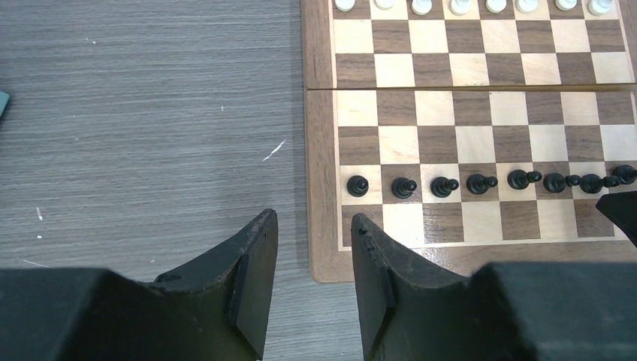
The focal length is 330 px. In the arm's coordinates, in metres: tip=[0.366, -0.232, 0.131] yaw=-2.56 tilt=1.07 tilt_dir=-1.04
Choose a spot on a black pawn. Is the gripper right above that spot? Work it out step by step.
Black pawn: pixel (443, 186)
Where the gripper would land: (302, 231)
Offset right in the picture ≈ 0.100 m
Offset up in the picture ≈ 0.031 m
Picture right, in the arm's axes = (cos(yaw), sin(yaw)) = (cos(-2.56), sin(-2.56)) = (-0.836, -0.549)
Picture up, in the arm's axes = (-sin(yaw), cos(yaw)) = (0.549, -0.836)
Move = offset right * picture right + offset up * picture up = 0.100 * (-0.836, -0.549) + 0.031 * (0.549, -0.836) = (-0.067, -0.081) m
Target = tip + move = (0.366, -0.232) + (-0.067, -0.081) = (0.299, -0.313) m
Distance to move = sqrt((-0.067)^2 + (-0.081)^2) = 0.105 m
Lined up (within 0.02 m)? 0.105 >= 0.02, so no
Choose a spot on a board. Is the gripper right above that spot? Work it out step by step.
Board: pixel (387, 134)
Where the gripper would land: (302, 231)
Offset right in the picture ≈ 0.063 m
Offset up in the picture ≈ 0.071 m
Picture right, in the arm's axes = (cos(yaw), sin(yaw)) = (cos(-2.56), sin(-2.56)) = (-0.836, -0.549)
Picture up, in the arm's axes = (-sin(yaw), cos(yaw)) = (0.549, -0.836)
Move = offset right * picture right + offset up * picture up = 0.063 * (-0.836, -0.549) + 0.071 * (0.549, -0.836) = (-0.014, -0.094) m
Target = tip + move = (0.366, -0.232) + (-0.014, -0.094) = (0.352, -0.326) m
Distance to move = sqrt((-0.014)^2 + (-0.094)^2) = 0.095 m
Lined up (within 0.02 m)? 0.095 >= 0.02, so no
